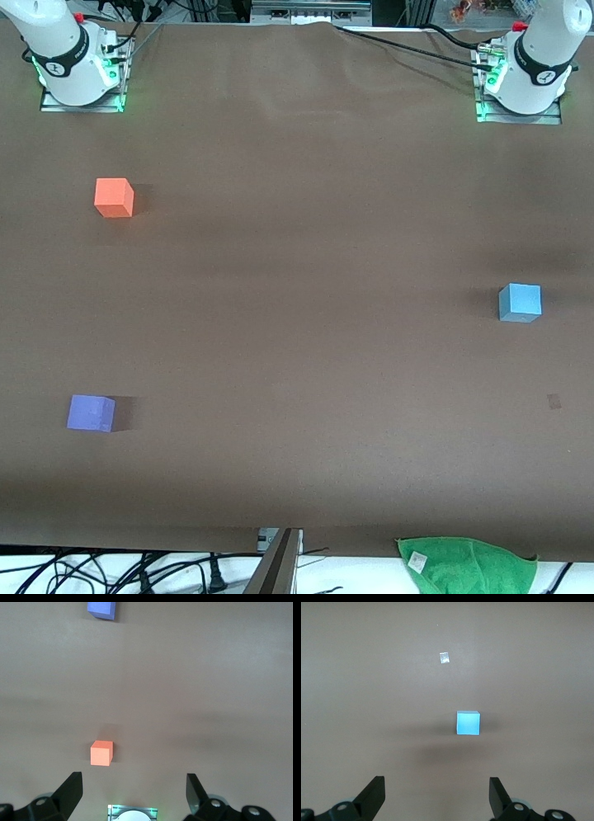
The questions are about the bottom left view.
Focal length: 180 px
what is distance between the purple block seen at (102, 609) and the orange block seen at (101, 753)
(1) 41.8 centimetres (2) 9.0 centimetres (3) 19.4 centimetres (4) 4.2 centimetres
1
How far does the camera sit from the orange block seen at (101, 753)?
(1) 56.7 centimetres (2) 82.6 centimetres
1
Let me know the depth of the purple block seen at (102, 609).
(1) 32.3 centimetres (2) 65.3 centimetres (3) 45.9 centimetres
3
please estimate depth for the spot at (221, 796)
(1) 68.1 centimetres (2) 122.6 centimetres
1
Estimate how far from the lens the spot at (270, 719) is.
(1) 60.2 centimetres (2) 41.5 centimetres
1
Under 100 centimetres from the camera, the spot at (268, 734)?
(1) No (2) Yes
2
